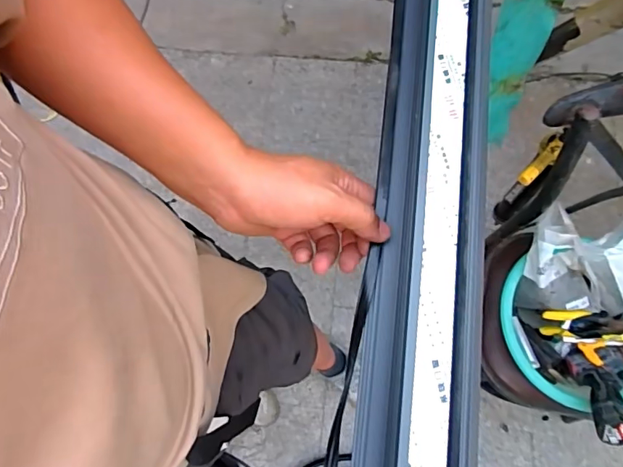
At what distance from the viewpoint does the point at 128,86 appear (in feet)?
1.095

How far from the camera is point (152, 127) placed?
0.345 meters

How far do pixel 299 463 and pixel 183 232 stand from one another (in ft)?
3.729

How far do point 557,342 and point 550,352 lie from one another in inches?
1.58

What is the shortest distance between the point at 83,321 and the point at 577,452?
1.505 meters

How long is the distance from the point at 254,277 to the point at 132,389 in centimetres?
27.7

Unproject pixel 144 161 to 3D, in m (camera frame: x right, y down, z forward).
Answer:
(-0.126, -0.055, 0.362)

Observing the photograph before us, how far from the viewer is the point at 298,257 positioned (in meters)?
0.402

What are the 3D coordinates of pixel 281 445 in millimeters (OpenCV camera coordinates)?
(-86, 600, 1355)

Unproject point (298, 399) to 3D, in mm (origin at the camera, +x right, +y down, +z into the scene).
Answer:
(-38, 481, 1392)

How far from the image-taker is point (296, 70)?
1707 mm

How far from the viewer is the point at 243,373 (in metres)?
0.641

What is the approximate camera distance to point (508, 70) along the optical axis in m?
0.704

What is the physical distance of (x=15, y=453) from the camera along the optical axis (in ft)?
0.770

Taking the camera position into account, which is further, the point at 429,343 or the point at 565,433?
the point at 565,433

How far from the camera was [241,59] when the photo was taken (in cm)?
172.7

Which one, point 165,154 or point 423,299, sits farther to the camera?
point 165,154

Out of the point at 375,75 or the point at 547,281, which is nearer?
the point at 547,281

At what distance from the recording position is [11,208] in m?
0.200

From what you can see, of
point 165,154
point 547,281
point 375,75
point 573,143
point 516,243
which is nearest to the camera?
point 165,154

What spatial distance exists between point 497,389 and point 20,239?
40.20 inches

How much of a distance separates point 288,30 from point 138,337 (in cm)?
165.6

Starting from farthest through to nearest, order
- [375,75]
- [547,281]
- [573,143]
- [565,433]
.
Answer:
[375,75] > [565,433] > [547,281] > [573,143]
